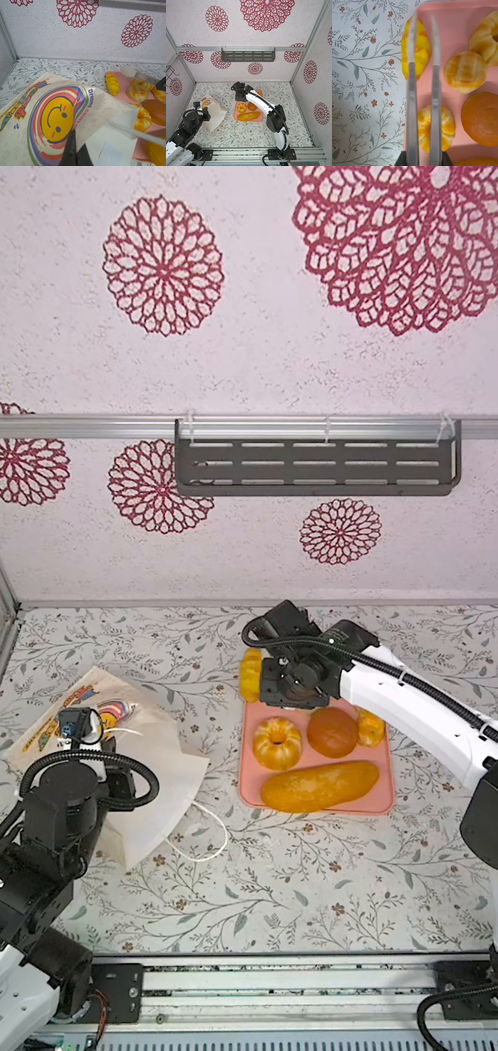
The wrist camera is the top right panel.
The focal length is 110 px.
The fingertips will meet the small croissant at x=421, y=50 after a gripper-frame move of 0.00 metres left, 0.06 metres up and 0.17 metres forward.
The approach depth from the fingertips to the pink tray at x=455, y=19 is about 0.23 metres.
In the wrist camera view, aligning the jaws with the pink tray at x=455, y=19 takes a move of 0.07 metres right and 0.12 metres up.
